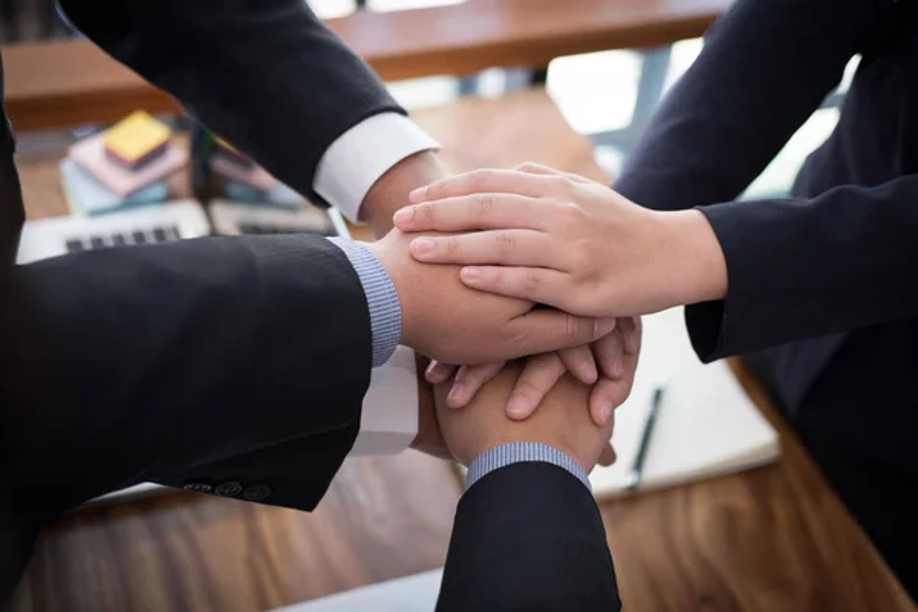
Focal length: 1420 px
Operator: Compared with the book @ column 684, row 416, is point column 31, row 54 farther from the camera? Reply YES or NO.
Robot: YES.
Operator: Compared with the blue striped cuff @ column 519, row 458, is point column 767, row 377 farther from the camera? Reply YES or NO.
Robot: YES.
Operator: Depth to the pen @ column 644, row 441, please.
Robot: Approximately 116.9 centimetres.
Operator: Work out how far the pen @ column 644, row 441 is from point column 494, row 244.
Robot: About 22.7 centimetres, straight-line.
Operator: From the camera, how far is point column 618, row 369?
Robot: It's about 111.9 centimetres away.
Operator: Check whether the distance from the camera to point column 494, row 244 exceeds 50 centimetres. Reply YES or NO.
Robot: YES.
